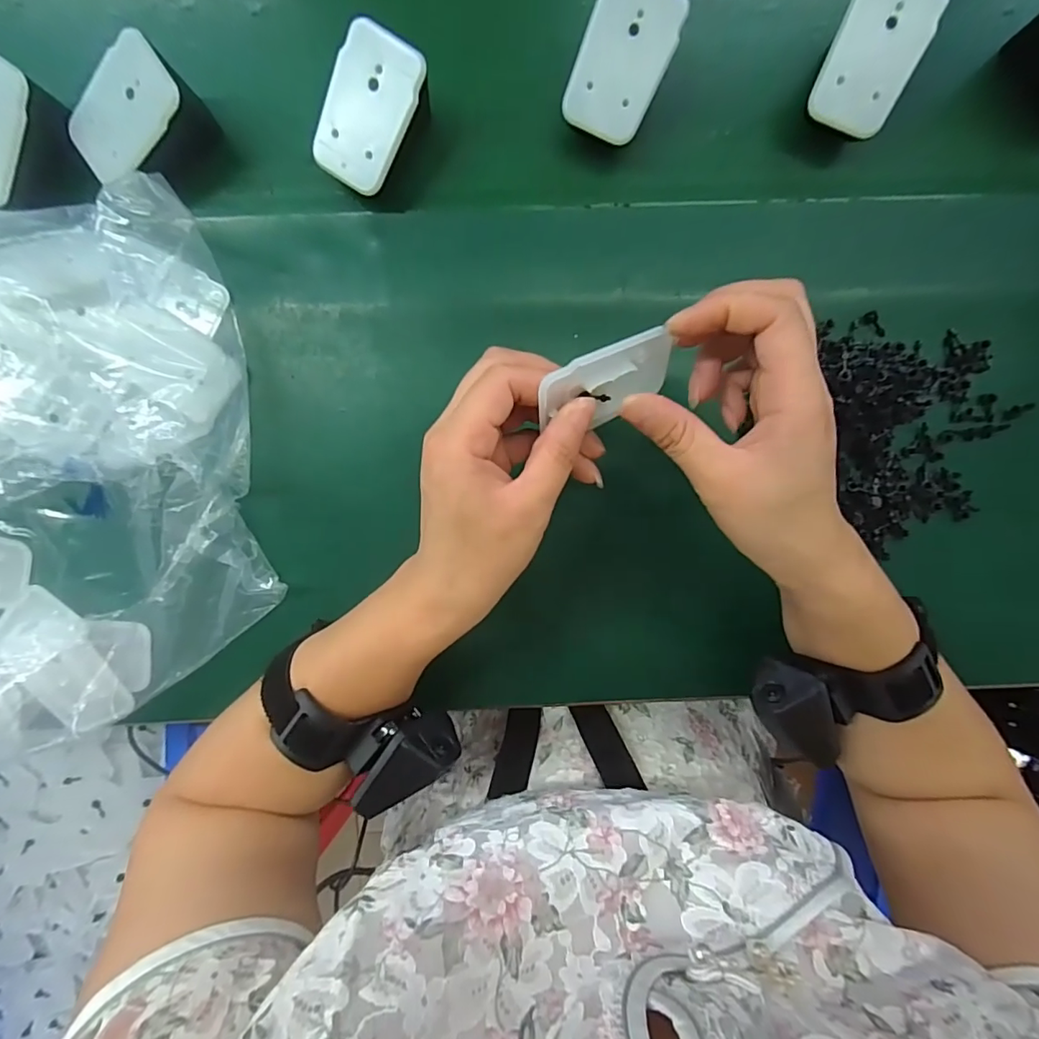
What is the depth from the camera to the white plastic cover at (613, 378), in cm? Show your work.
Edges: (538, 416), (672, 345)
Actual size across the line of sight ≈ 6.7 cm
Size in the image = √((672 − 538)² + (416 − 345)²) = 152 px
Focal length ≈ 510 px
Distance from the camera = focal length × actual size / size in the image = 510 × 6.7 / 152 = 22.5 cm
